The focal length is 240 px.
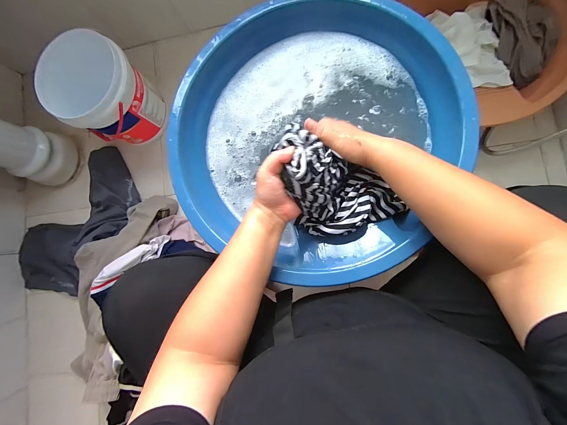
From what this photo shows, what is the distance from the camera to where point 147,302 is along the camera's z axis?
0.34m

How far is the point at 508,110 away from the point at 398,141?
57.1 cm

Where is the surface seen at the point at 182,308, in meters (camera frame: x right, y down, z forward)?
(-0.125, 0.119, 0.302)

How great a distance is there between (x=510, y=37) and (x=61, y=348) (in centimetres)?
186.5

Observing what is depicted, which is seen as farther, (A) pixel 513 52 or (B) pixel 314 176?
(A) pixel 513 52

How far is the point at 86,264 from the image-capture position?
0.82m

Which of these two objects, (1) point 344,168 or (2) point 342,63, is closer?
(1) point 344,168

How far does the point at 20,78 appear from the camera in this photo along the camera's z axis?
1.00 meters

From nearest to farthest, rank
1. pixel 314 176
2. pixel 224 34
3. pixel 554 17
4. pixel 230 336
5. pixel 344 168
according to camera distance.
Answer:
pixel 230 336 → pixel 314 176 → pixel 344 168 → pixel 224 34 → pixel 554 17

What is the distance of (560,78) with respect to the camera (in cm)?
61.3

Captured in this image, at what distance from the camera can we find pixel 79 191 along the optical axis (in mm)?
1078

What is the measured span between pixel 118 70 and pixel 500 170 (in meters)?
1.16

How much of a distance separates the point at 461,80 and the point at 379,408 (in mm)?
444

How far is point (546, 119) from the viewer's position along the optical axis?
74.0 cm

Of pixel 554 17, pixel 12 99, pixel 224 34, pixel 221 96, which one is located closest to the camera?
pixel 224 34

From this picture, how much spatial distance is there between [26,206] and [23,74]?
552mm

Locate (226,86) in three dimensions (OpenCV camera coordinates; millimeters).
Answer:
(-114, -253, 490)

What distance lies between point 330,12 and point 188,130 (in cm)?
33.2

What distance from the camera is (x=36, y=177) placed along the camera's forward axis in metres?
0.89

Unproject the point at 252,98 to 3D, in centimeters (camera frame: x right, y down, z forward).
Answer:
(-6.1, -22.6, 48.5)

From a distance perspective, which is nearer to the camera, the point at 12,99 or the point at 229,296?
the point at 229,296

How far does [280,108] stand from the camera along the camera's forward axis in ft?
1.55

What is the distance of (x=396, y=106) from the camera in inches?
17.28
